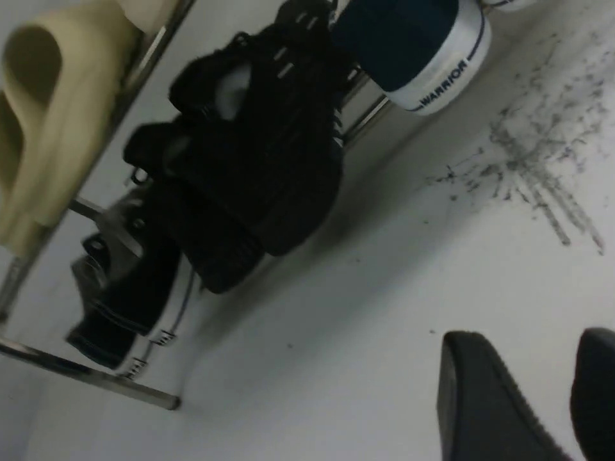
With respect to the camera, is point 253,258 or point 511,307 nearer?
point 511,307

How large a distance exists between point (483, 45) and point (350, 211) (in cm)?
19.7

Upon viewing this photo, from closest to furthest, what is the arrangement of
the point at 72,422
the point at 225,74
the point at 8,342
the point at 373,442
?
the point at 373,442
the point at 225,74
the point at 8,342
the point at 72,422

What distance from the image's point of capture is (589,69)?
343 millimetres

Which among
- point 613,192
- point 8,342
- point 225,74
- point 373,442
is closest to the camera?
point 613,192

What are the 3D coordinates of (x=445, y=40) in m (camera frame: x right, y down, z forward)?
(0.077, -0.106, 0.329)

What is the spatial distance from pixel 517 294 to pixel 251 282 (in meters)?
0.349

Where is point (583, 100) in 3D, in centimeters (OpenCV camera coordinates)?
(15.5, -7.3, 33.6)

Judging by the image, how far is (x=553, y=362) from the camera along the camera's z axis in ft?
0.926

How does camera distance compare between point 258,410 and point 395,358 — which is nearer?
point 395,358

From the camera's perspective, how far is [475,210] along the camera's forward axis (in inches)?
14.61

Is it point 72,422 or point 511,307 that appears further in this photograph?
point 72,422

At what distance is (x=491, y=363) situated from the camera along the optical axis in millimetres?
103

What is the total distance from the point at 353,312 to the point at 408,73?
183 mm

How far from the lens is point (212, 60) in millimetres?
489

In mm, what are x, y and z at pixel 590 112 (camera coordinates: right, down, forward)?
(155, -65, 328)

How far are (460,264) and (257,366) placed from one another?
0.243 meters

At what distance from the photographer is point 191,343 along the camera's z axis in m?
0.694

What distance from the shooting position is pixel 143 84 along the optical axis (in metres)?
0.462

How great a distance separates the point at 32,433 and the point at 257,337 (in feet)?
3.427

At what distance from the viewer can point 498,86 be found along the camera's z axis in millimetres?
406

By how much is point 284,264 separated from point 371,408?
0.220 meters

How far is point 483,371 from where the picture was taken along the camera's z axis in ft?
0.324
